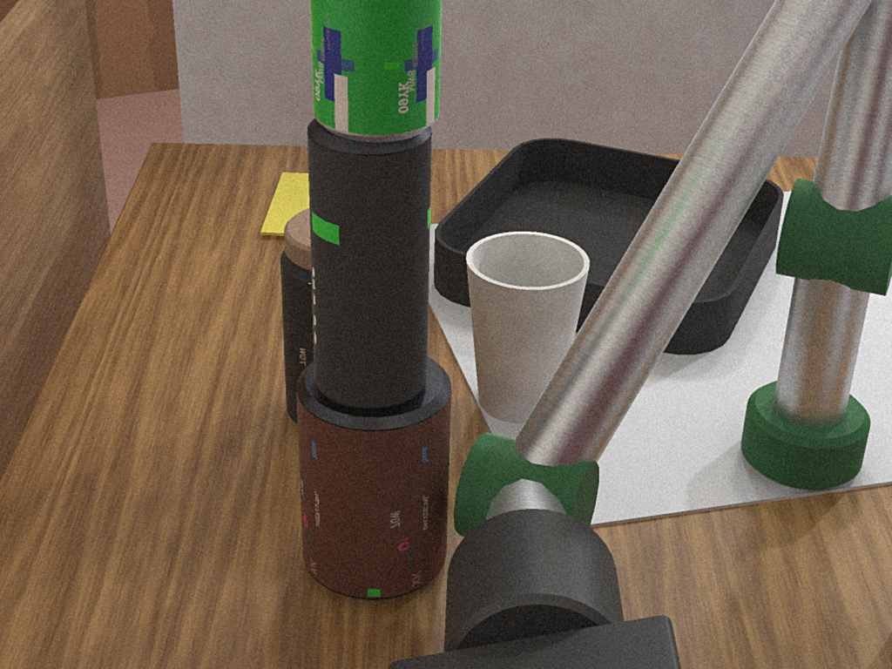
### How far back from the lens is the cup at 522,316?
31.0 in

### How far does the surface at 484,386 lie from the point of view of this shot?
32.7 in

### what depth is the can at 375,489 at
26.1 in

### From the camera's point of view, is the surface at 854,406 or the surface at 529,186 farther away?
the surface at 529,186

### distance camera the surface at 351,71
22.1 in

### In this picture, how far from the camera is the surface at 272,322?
36.6 in

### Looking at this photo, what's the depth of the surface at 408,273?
24.2 in

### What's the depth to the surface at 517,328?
31.2 in

